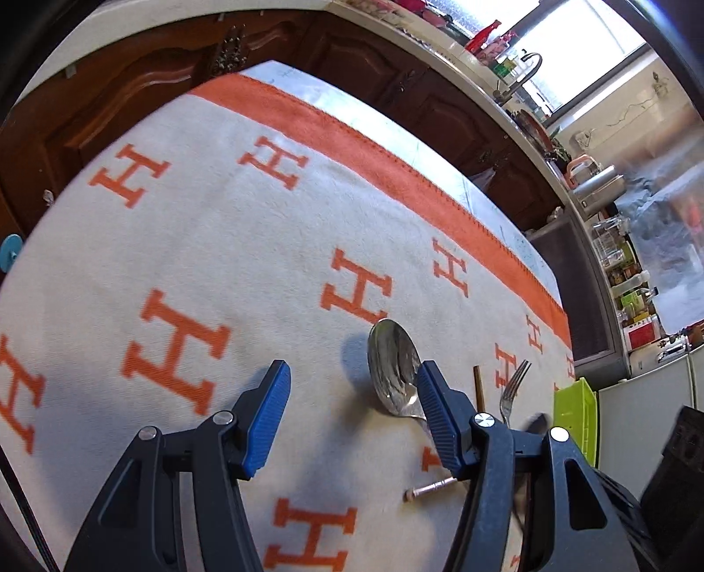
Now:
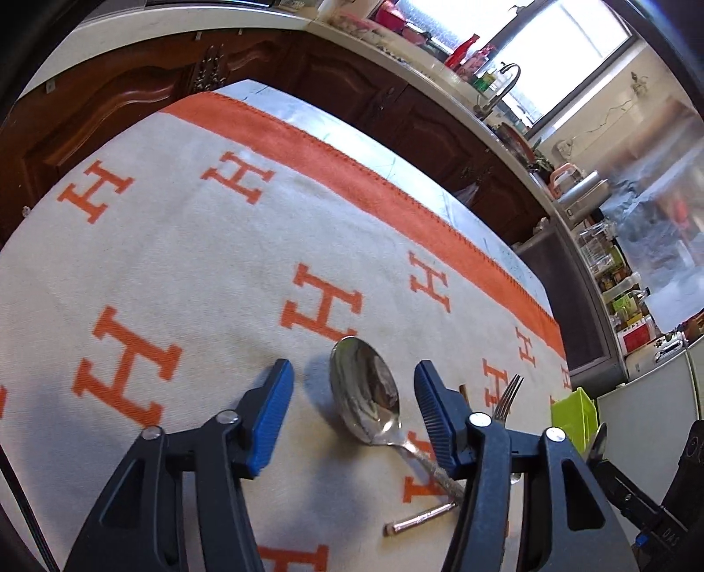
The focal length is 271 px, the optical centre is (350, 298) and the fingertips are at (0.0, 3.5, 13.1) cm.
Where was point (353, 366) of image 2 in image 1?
[388, 345]
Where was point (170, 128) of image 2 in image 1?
[203, 111]
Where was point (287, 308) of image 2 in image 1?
[326, 290]
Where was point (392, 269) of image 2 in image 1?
[418, 255]
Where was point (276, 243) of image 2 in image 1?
[313, 229]
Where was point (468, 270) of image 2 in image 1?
[485, 258]
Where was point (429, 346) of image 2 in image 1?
[449, 329]
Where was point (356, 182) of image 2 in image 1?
[384, 169]
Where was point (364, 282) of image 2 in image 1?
[393, 267]
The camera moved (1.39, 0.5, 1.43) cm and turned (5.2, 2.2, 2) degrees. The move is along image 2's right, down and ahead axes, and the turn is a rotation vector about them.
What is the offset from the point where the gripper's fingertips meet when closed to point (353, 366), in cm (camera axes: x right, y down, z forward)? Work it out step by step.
Same point in image 1: (388, 345)
Lens distortion: small
Corrected for the turn = (388, 345) rotated by (-5.2, -2.2, -2) degrees = (380, 369)
Disparity in x = 380 − 353 = 27 px
Pixels from centre = 380 − 350 = 30 px
Depth = (focal length × move right − pixels from centre × move ahead) ÷ disparity = (271 × 1.39 − 30 × 1.43) ÷ 27 = (376.69 − 42.9) ÷ 27 = 333.79 ÷ 27 = 12.4 cm
Right of the camera = (x − centre x) × depth ÷ focal length = (353 − 350) × 12.4 ÷ 271 = 0.1 cm
Down from the camera = (y − centre y) × depth ÷ focal length = (366 − 298) × 12.4 ÷ 271 = 3.1 cm
From the fingertips = (right, down, depth) − fingertips = (0.1, 3.1, 12.4) − (0.0, 3.5, 13.1) = (0.1, -0.4, -0.7) cm
If I closed now, would that point be between the fingertips? yes
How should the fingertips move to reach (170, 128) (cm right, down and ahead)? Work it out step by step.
Same point in image 1: (203, 111)
Lens distortion: too large to triangulate
Estimated depth ≈ 15.4 cm
Right of the camera ≈ -14.9 cm
Down from the camera ≈ -14.1 cm
From the fingertips = (right, down, depth) − fingertips = (-14.9, -14.1, 15.4) − (0.0, 3.5, 13.1) = (-14.9, -17.6, 2.3) cm
If I closed now, would that point be between the fingertips? no
